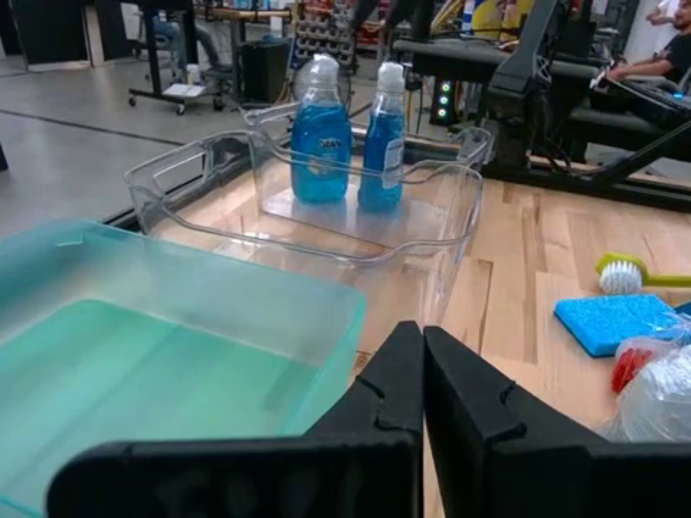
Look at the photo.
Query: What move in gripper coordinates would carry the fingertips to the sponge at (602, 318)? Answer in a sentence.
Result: In the end effector's frame, the offset from the fingertips to the sponge at (602, 318) is 17.7 cm to the right, 12.6 cm down and 26.5 cm forward.
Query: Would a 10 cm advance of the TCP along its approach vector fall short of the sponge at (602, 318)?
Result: yes
